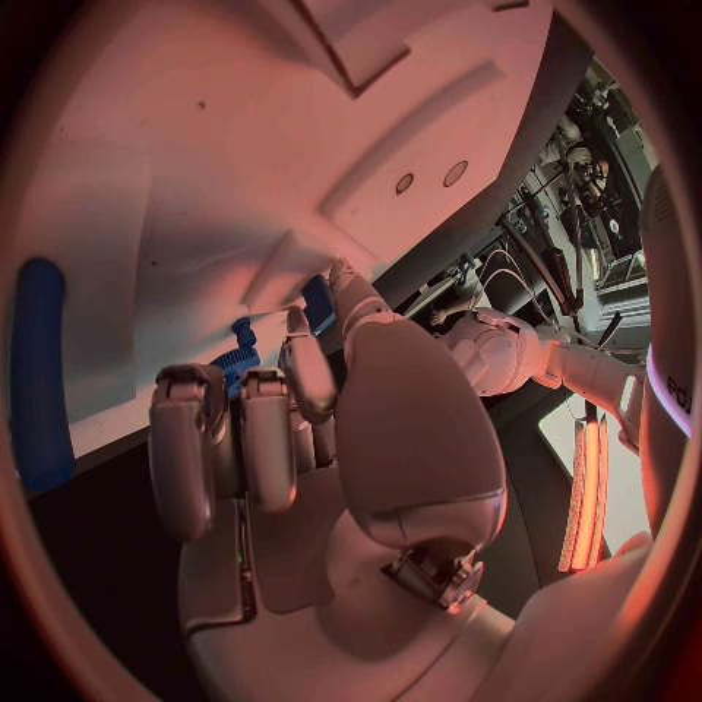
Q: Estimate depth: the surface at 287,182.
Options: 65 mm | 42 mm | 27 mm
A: 65 mm
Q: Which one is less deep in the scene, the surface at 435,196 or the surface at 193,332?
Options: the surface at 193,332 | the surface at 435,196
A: the surface at 193,332
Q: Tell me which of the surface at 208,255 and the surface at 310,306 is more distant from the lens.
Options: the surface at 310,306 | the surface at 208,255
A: the surface at 310,306
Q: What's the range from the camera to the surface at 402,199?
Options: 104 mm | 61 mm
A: 104 mm
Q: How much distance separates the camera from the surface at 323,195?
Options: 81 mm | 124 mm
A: 81 mm
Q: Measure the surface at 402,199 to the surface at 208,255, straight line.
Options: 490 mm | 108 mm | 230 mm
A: 108 mm
